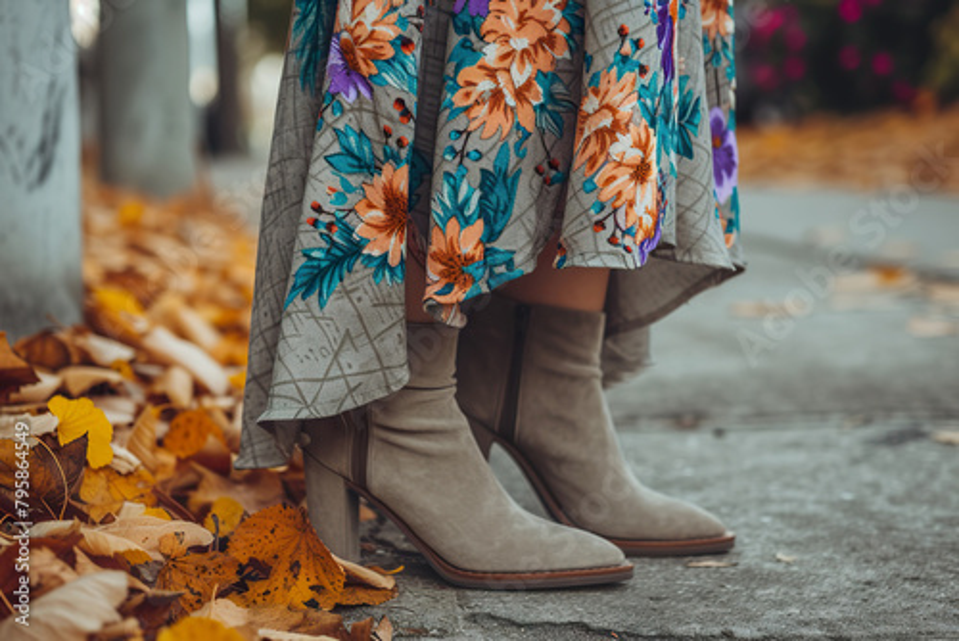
Give me the width of the boot block heel at (332, 509), please. Use cm.

4.0

the yellow leaf at (288, 559) how wide
Use cm.

8.7

How long do you think the boot block heel at (332, 509) is? Use cm.

8.6

